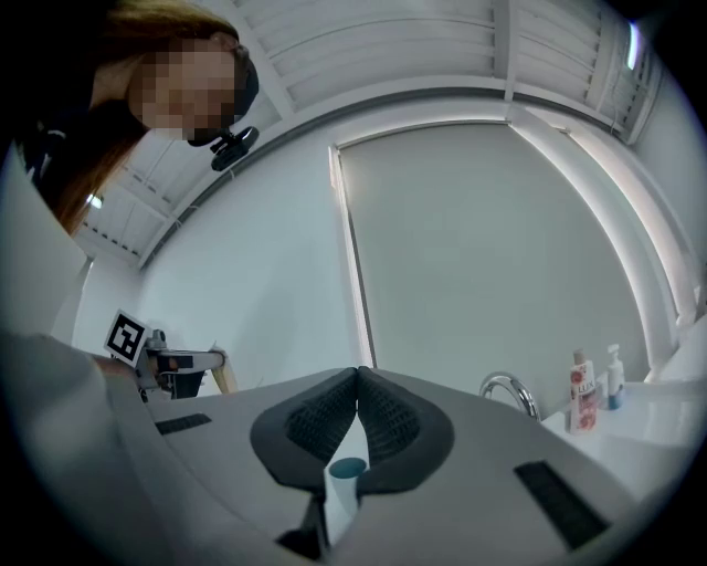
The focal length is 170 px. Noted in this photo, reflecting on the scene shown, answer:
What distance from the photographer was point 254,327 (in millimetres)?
524

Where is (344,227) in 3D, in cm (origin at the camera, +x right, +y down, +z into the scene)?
(-4.8, -24.7, 71.2)

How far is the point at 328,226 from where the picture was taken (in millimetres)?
583

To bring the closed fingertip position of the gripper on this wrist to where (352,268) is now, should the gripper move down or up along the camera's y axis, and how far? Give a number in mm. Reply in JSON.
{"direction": "up", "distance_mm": 116}

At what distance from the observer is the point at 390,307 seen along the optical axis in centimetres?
59.0

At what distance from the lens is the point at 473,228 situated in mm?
615

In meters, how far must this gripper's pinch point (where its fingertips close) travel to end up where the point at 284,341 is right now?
0.437

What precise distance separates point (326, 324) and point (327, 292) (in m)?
0.094

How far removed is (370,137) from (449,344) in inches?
57.75

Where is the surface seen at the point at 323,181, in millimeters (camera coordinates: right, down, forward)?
(-150, -476, 707)

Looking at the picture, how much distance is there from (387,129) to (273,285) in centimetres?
139.8

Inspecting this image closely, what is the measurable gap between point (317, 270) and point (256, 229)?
472 millimetres

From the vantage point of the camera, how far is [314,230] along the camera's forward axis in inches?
23.51

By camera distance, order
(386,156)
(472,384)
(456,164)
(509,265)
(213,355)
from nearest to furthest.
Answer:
(213,355)
(472,384)
(509,265)
(456,164)
(386,156)

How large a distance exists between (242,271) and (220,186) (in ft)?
4.790

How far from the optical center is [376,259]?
2.230 ft

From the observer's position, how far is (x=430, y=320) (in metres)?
0.538

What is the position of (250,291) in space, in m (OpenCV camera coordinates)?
(-0.410, 0.031, 0.591)

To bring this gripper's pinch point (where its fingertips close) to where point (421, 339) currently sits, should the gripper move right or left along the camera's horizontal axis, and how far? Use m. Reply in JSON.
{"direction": "right", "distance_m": 0.228}

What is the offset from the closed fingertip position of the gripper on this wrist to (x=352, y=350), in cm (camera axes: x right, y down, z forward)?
(0.1, 12.8, 32.3)

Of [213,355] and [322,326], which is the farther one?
[322,326]

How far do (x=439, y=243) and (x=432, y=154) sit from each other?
714 millimetres

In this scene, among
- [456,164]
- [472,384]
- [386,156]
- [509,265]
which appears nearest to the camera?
[472,384]

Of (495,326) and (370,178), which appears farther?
(370,178)

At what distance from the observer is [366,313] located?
1.974 ft

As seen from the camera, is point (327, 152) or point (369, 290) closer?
point (369, 290)

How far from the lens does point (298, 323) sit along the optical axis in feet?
1.571
